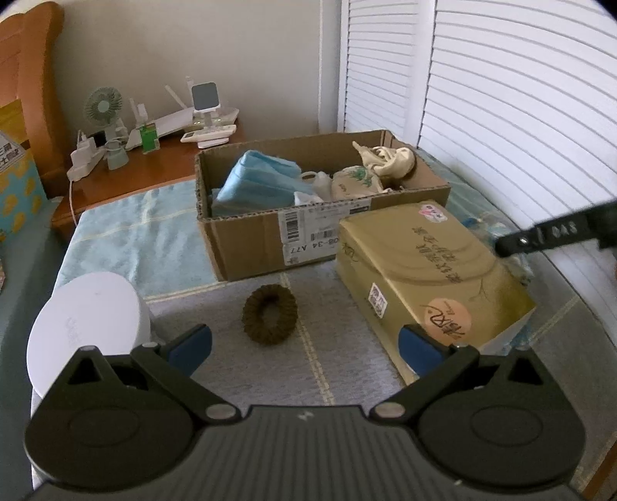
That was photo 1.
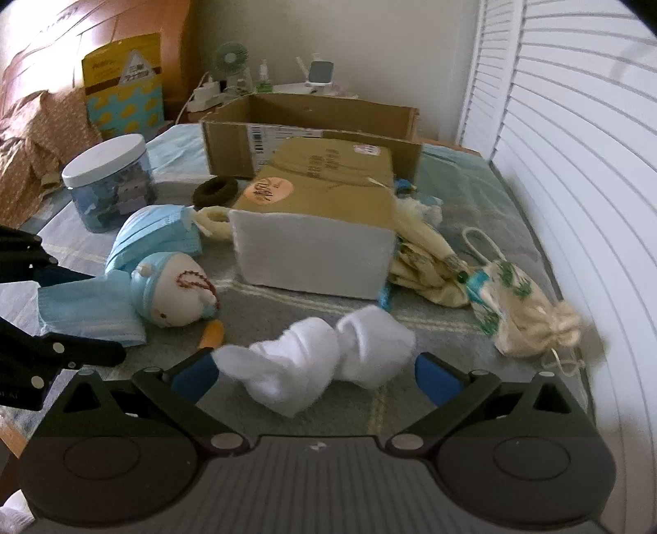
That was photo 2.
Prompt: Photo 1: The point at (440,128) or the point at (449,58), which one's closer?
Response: the point at (449,58)

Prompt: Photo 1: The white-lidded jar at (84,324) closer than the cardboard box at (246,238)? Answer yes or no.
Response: yes

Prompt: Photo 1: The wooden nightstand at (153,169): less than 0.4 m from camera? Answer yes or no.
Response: no

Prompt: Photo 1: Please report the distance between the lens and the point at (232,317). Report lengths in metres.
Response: 0.219 m

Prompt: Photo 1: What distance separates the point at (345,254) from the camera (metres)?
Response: 0.219 m

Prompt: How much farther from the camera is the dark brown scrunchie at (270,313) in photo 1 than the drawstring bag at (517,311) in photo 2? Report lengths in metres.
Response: 0.059 m

